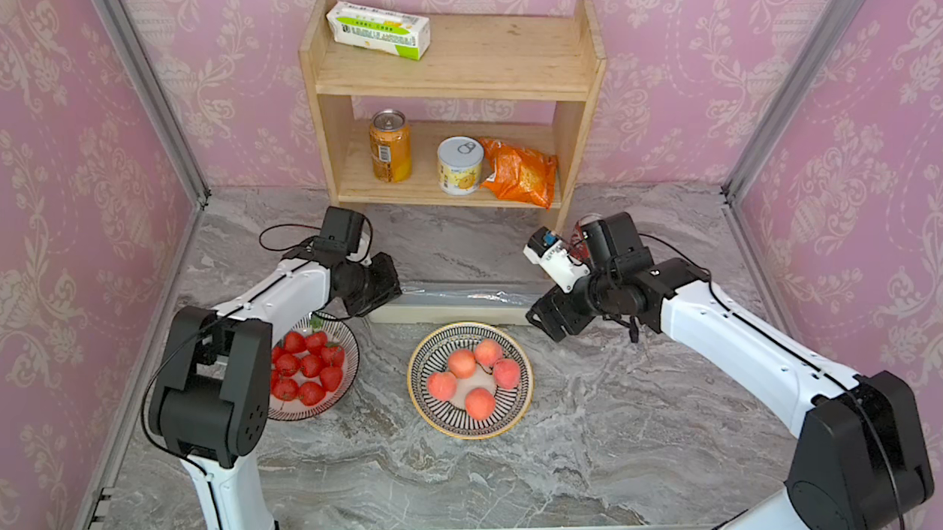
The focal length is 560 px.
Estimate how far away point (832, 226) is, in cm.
97.3
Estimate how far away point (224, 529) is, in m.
0.601
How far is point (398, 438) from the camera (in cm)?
88.6
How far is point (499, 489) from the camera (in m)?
0.836
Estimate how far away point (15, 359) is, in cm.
74.1
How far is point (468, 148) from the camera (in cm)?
91.4
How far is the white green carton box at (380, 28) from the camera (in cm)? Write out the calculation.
Real span ≈ 15.5 cm
Endpoints: (327, 18), (432, 39)
Span in pixels = √((432 − 327)² + (39 − 18)²) = 107 px
Depth = focal length × real span / span in pixels = 560 × 15.5 / 107 = 81.1 cm
